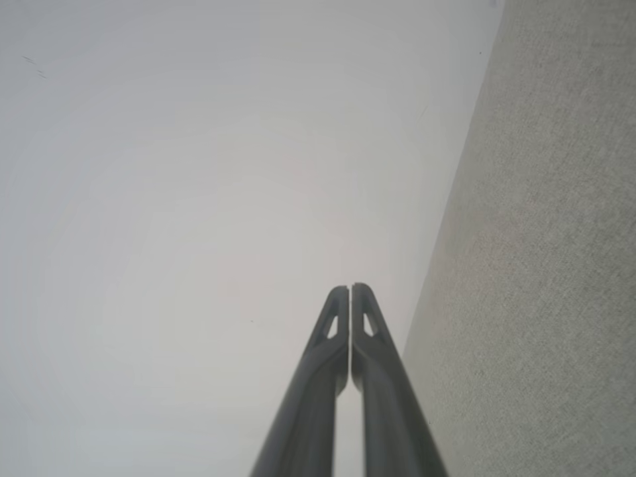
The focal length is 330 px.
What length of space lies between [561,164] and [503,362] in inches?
6.00

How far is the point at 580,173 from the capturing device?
175 mm

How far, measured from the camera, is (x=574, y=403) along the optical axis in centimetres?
17.0

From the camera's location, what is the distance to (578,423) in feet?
0.546

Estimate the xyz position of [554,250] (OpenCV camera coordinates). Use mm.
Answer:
(149, 8, 194)

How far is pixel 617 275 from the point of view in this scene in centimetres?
14.8

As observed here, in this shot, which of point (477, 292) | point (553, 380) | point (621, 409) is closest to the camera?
point (621, 409)

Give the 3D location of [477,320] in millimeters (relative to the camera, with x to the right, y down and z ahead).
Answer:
(148, 76, 291)

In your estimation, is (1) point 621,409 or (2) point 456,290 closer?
(1) point 621,409

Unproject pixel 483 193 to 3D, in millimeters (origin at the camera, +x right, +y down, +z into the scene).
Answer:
(161, -44, 304)

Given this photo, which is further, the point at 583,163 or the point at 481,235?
the point at 481,235

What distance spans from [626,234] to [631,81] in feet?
0.248

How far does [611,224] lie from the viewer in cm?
15.2

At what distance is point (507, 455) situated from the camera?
22.9 centimetres

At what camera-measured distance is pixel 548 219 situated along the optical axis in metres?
0.201

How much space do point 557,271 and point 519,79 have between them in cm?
16.9

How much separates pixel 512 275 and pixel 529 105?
131mm

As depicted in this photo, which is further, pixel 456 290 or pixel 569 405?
pixel 456 290

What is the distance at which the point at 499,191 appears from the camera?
272 mm

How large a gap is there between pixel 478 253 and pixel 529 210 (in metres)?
0.087

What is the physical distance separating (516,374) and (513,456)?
59mm

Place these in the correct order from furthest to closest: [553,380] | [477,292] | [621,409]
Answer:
[477,292] > [553,380] > [621,409]

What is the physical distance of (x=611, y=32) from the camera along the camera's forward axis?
155mm
